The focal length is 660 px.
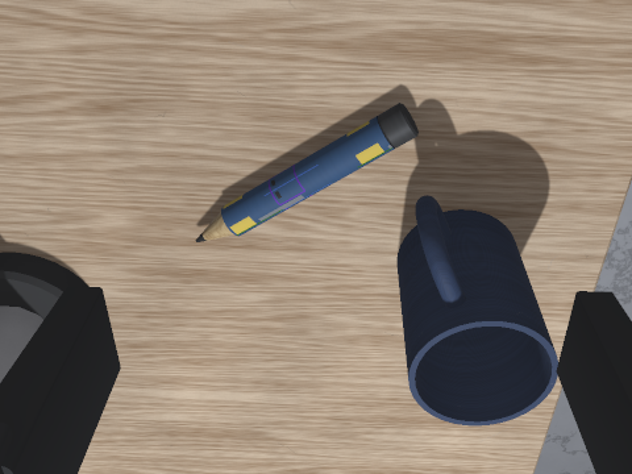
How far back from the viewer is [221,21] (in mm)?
298

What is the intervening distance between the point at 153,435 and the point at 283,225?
20.4 centimetres

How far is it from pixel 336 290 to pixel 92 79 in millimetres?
173

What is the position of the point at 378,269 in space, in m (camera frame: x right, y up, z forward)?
(0.036, -0.018, 0.374)

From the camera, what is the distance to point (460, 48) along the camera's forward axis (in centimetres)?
30.0

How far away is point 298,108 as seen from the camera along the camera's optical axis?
321 millimetres

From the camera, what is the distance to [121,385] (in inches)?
17.23

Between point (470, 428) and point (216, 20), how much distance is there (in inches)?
12.38

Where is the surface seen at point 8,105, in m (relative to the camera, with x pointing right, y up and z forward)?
(-0.151, 0.064, 0.327)

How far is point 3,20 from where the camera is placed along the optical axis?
303 millimetres

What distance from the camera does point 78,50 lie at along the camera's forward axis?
0.309 m

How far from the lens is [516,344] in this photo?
335 millimetres

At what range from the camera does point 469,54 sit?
302mm

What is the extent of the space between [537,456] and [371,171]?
26.2 cm
